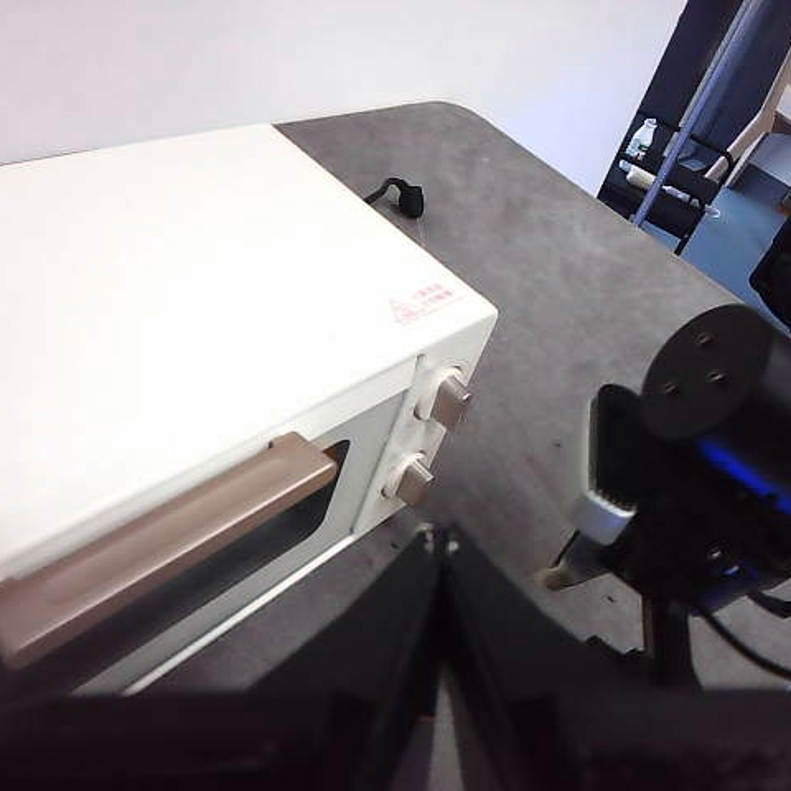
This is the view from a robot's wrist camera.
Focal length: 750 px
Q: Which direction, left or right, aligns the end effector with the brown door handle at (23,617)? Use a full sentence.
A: From the hand's current position, the brown door handle at (23,617) is to the left.
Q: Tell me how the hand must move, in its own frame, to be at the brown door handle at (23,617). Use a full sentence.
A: It's 13.2 centimeters to the left, 7.6 centimeters down and 9.1 centimeters forward in the gripper's frame.
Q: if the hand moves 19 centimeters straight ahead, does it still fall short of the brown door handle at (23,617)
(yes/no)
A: no
